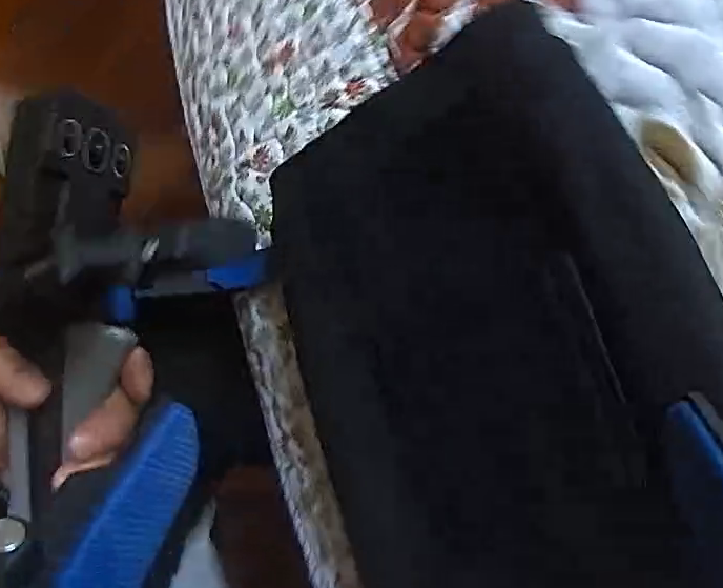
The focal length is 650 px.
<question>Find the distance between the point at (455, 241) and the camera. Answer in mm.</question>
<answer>approx. 265 millimeters</answer>
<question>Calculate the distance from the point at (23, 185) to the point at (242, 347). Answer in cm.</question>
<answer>approx. 16.4 centimeters</answer>
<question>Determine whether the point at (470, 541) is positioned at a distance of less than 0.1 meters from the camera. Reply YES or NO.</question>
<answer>NO</answer>
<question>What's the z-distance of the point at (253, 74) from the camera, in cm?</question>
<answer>approx. 39.6 centimeters</answer>
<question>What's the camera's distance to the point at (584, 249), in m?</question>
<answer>approx. 0.225 meters</answer>
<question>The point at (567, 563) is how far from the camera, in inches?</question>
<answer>approx. 8.9 inches</answer>
